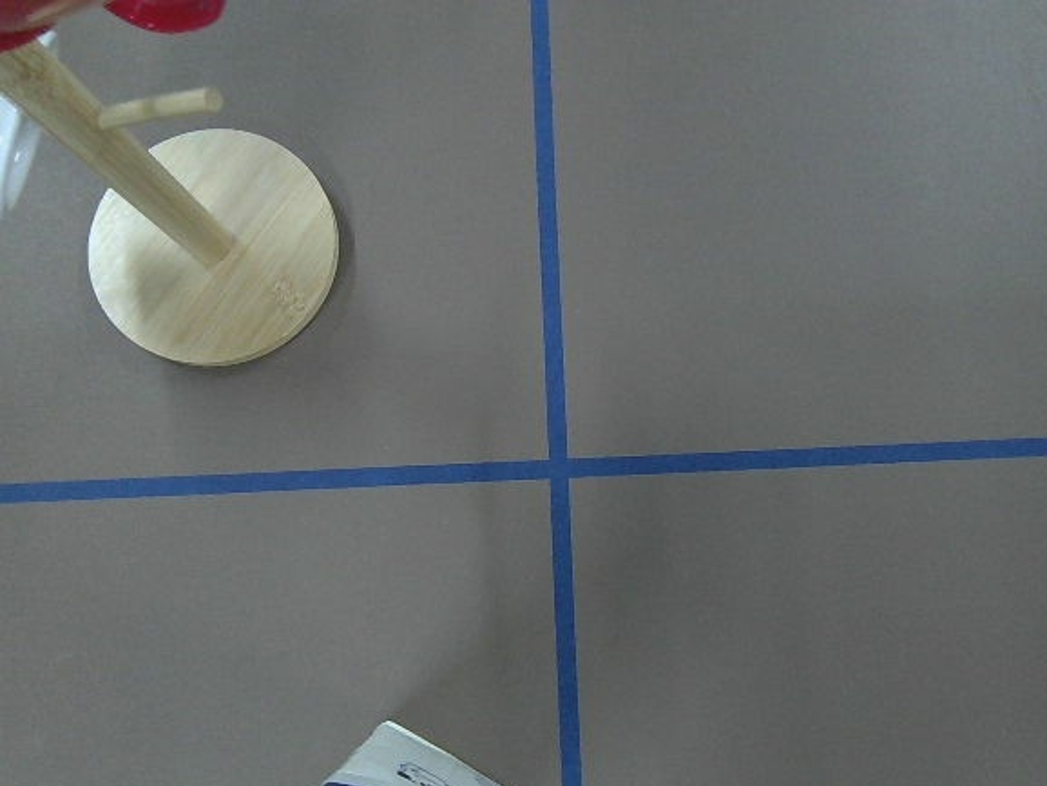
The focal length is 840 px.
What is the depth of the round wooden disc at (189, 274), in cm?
42.9
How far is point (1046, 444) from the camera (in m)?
0.452
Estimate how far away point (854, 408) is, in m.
0.451
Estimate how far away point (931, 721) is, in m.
0.430
